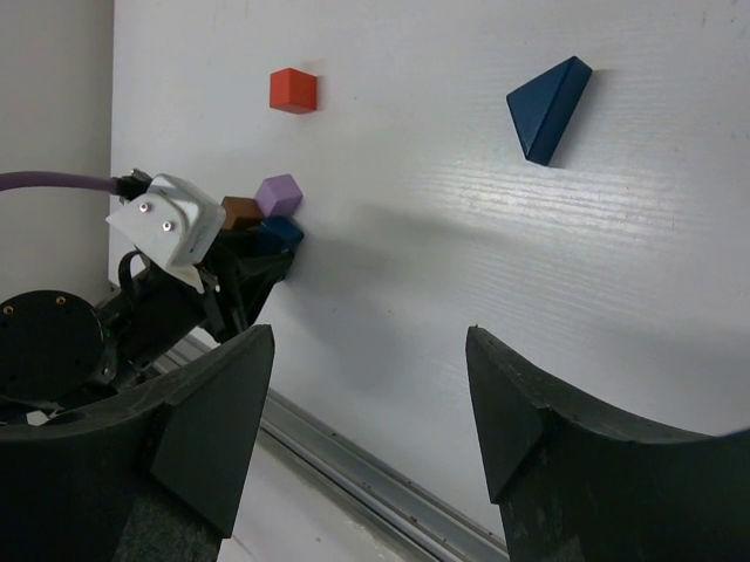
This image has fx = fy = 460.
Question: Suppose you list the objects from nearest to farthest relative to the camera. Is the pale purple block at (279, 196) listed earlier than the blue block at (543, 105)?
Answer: no

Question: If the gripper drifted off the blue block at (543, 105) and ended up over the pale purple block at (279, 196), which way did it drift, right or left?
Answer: left

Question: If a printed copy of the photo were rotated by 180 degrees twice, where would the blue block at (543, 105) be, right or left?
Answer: right

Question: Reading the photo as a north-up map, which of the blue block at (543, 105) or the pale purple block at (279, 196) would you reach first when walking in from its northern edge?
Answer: the blue block

